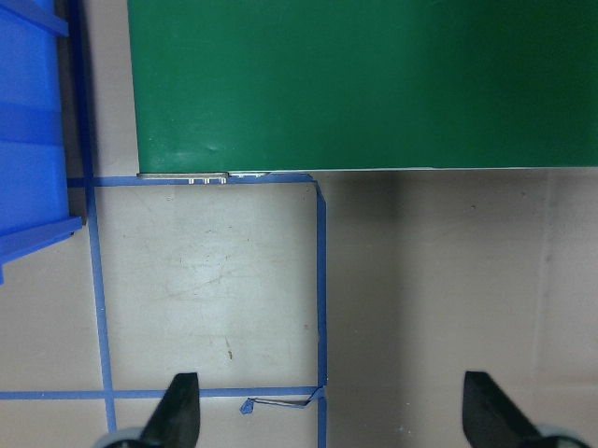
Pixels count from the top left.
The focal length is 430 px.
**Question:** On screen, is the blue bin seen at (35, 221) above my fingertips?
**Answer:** yes

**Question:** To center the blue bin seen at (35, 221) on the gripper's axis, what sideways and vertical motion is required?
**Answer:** left: 25.4 centimetres, then up: 3.5 centimetres

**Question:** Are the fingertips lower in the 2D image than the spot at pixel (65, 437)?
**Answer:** no

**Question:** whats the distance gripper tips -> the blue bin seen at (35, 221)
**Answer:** 34.6 centimetres

